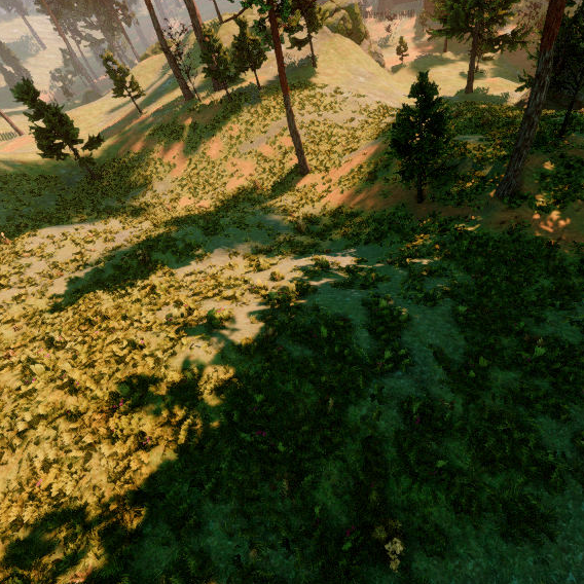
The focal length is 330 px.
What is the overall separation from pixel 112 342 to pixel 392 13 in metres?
91.1

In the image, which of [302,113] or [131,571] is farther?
[302,113]

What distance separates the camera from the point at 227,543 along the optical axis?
17.4ft

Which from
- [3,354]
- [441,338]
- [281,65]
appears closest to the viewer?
[441,338]

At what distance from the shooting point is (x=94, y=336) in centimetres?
1066

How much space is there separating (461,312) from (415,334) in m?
2.04

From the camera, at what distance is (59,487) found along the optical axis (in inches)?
230

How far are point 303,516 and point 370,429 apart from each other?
1992 mm

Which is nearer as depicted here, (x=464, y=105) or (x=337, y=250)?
(x=337, y=250)

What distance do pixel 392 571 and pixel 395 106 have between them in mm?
38829

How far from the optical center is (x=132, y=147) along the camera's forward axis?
33307 mm

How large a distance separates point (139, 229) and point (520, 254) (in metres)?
21.5

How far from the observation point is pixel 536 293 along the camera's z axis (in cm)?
1095

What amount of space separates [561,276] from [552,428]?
7.07m

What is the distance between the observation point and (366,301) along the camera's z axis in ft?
31.5

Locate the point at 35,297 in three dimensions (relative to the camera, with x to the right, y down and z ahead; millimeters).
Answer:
(-11454, 256, 14785)

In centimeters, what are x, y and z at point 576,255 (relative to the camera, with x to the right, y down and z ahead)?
(1083, -139, 1244)

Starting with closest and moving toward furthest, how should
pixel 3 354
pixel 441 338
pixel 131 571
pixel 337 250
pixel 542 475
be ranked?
1. pixel 131 571
2. pixel 542 475
3. pixel 441 338
4. pixel 3 354
5. pixel 337 250

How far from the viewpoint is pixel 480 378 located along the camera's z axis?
7.96 m

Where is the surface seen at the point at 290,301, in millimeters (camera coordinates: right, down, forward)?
(-40, 295, 9877)

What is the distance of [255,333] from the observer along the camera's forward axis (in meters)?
8.44

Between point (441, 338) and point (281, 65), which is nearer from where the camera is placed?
point (441, 338)

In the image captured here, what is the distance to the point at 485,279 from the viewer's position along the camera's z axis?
11179 millimetres
